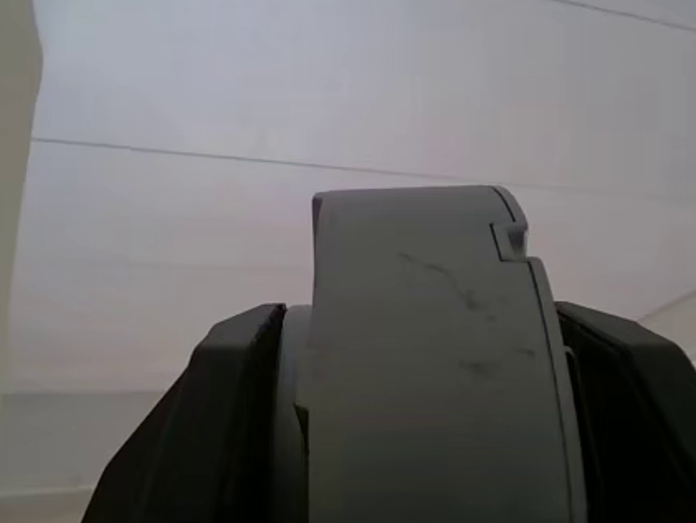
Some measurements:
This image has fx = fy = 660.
Measured point to point, the surface at (600, 350) and the surface at (528, 477) are 0.020 meters apart.
Relative to the camera, the surface at (528, 477) sits at a depth of 0.066 meters.
In the real scene, the surface at (316, 431) and the surface at (364, 336) are separated by 0.013 meters, point to point.
